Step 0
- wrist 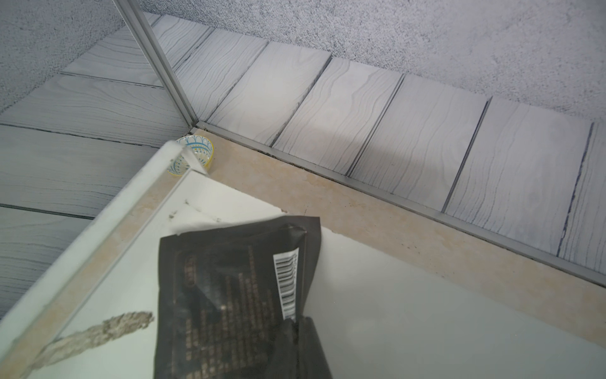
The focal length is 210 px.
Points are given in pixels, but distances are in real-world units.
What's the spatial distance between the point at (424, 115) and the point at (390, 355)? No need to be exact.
~37 centimeters

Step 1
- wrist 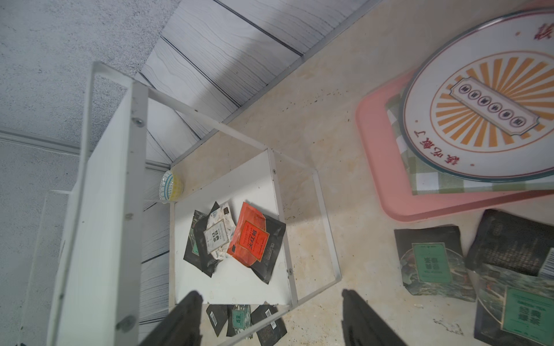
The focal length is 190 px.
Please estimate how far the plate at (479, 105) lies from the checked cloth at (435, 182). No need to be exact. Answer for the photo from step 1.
~10 centimeters

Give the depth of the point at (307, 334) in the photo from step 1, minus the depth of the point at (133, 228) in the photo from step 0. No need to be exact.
26 centimeters

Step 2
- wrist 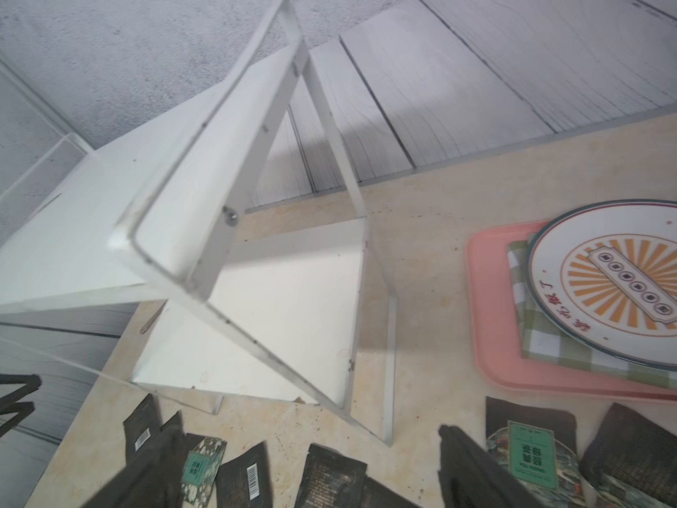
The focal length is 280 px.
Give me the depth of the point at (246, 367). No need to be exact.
~26 centimeters

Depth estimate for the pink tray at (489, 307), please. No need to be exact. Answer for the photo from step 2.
~38 centimeters

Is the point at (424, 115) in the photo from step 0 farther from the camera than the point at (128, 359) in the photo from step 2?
no

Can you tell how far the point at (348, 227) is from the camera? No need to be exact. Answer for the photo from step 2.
~32 centimeters

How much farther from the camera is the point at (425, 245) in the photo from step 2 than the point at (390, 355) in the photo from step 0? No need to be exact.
38 centimeters

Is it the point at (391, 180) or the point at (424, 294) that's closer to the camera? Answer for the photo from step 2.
the point at (424, 294)

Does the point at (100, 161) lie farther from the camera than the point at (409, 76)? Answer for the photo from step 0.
yes

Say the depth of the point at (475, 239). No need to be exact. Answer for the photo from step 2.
~44 centimeters

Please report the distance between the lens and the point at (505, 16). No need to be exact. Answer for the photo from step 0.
~26 centimeters

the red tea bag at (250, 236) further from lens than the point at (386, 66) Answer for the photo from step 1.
no

